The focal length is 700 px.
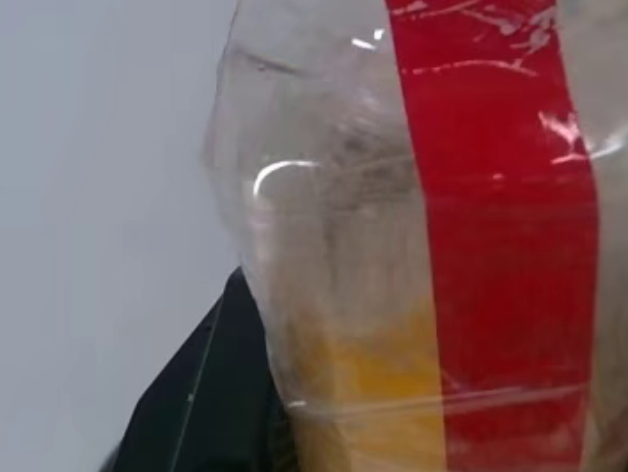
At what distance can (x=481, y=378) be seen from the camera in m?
0.06

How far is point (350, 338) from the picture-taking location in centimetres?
6.1

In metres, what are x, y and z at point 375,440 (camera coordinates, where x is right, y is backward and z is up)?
(0.006, -0.065, -0.019)

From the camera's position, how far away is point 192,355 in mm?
69

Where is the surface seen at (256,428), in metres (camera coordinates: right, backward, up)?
(-0.005, -0.061, -0.016)

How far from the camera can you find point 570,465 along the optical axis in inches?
2.56

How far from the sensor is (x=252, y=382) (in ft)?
0.21

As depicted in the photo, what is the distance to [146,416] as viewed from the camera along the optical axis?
64 mm

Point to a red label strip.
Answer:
(497, 231)

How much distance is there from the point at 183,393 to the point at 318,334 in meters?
0.01

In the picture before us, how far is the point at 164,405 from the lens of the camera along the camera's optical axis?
0.212 ft

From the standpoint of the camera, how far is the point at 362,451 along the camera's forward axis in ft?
0.22
